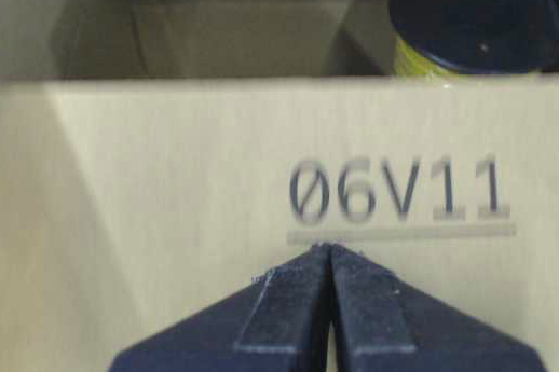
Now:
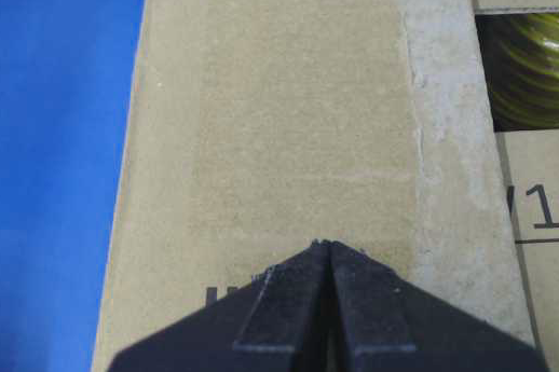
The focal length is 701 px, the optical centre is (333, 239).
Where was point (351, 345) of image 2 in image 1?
on the gripper
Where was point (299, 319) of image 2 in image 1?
on the gripper
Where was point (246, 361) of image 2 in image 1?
on the gripper
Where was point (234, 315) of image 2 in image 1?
on the gripper
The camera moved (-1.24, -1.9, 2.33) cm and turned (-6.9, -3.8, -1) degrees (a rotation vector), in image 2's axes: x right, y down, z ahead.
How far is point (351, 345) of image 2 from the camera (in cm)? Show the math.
Match in image 1: it moves with the camera, so can't triangulate
Depth ≈ 9.8 cm
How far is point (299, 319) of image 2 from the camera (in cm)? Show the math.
Match in image 1: it moves with the camera, so can't triangulate
Depth ≈ 11.1 cm
